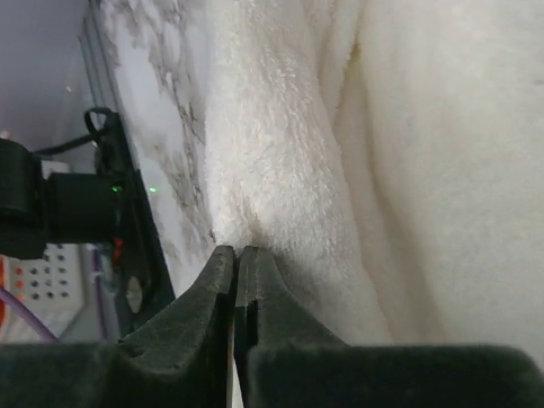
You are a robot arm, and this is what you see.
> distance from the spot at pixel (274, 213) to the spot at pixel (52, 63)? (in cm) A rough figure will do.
59cm
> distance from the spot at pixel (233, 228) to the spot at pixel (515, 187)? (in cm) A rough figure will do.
8cm
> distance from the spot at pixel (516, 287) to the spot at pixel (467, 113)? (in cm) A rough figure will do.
5cm
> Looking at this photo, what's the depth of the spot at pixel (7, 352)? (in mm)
33mm
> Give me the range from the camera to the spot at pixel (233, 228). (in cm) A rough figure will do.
14cm
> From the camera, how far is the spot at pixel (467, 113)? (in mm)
149mm
